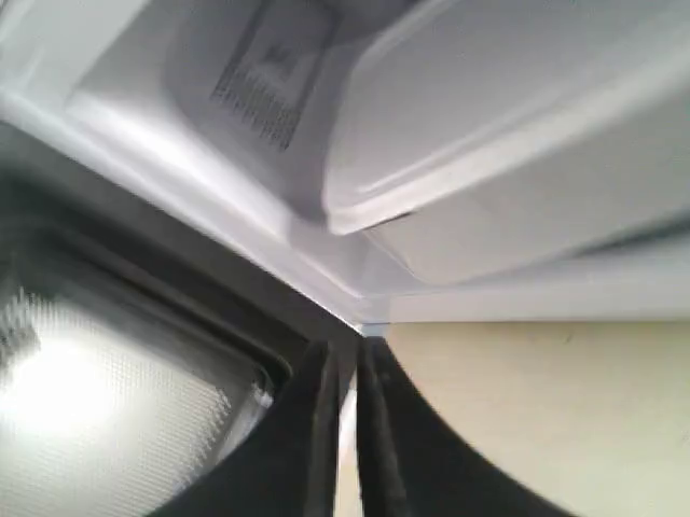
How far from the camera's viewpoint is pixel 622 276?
18.4cm

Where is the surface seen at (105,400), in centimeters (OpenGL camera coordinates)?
(-10.2, -7.0, -23.0)

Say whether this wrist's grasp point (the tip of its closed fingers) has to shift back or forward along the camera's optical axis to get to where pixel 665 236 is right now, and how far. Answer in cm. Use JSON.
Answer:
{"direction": "forward", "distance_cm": 5.8}

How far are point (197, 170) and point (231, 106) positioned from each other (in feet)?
0.24

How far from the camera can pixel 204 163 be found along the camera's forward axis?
0.25 metres

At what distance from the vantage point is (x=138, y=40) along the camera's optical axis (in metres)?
0.24

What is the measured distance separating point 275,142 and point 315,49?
0.09 meters

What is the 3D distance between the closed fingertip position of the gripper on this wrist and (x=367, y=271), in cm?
18.5

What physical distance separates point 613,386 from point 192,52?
0.27 meters

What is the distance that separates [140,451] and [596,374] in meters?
0.21

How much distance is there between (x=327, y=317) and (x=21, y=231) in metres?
0.15

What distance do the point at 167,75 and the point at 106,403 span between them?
0.505ft

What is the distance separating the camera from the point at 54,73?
0.685 ft

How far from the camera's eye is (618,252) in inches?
7.55

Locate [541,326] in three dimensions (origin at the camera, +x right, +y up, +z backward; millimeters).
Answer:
(102, -47, -276)

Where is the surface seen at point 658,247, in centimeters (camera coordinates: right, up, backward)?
(10.6, -0.4, -18.1)

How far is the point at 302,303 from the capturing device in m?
0.29

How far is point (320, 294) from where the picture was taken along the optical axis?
0.974 feet

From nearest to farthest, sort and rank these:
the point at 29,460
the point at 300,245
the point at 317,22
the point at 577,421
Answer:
the point at 29,460 → the point at 577,421 → the point at 300,245 → the point at 317,22

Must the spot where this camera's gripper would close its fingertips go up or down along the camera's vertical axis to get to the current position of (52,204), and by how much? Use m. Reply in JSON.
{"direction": "up", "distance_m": 0.045}

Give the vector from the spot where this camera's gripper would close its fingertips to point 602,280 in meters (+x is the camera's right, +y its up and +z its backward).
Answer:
(0.092, 0.016, -0.068)

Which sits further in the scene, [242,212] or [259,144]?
[259,144]

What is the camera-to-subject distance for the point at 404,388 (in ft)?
0.30

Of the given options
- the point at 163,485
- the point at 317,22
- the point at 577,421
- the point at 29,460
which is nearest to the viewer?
the point at 163,485

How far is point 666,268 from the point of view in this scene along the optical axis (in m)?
0.17

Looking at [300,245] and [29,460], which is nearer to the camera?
[29,460]

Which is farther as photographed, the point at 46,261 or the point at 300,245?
the point at 300,245
